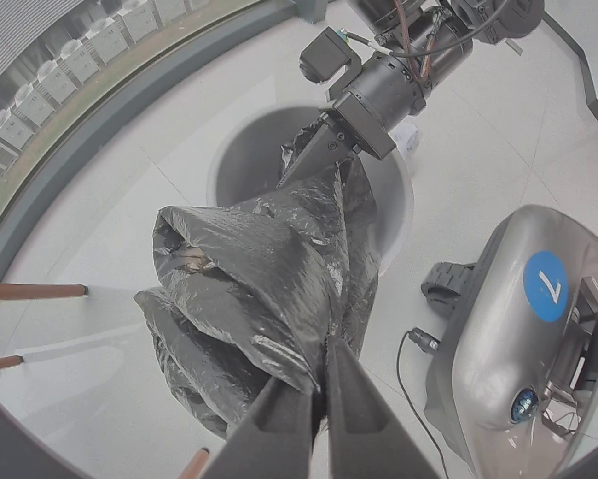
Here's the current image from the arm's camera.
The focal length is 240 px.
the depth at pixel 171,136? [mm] about 491 millimeters
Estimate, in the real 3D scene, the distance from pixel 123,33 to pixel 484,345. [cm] about 87.5 centimeters
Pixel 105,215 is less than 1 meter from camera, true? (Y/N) Y
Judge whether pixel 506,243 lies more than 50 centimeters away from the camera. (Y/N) N
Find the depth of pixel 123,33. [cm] about 35.4 centimeters
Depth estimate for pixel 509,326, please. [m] about 0.227 meters
